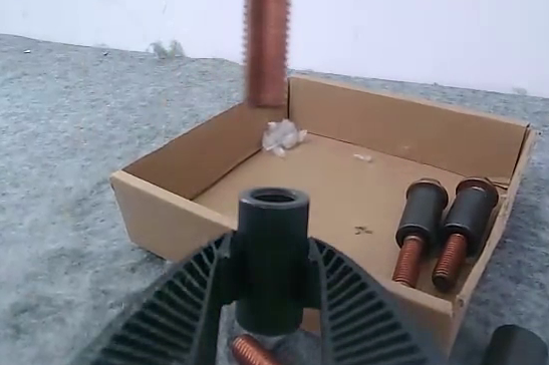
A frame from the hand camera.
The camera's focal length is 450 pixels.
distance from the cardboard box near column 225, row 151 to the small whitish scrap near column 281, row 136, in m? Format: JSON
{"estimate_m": 0.049}

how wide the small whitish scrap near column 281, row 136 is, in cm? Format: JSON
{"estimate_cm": 2.4}

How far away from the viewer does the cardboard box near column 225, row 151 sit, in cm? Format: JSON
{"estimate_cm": 28.4}

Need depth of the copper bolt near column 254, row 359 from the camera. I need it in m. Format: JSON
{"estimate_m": 0.169}

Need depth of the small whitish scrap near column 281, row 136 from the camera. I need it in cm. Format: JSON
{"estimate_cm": 31.6}

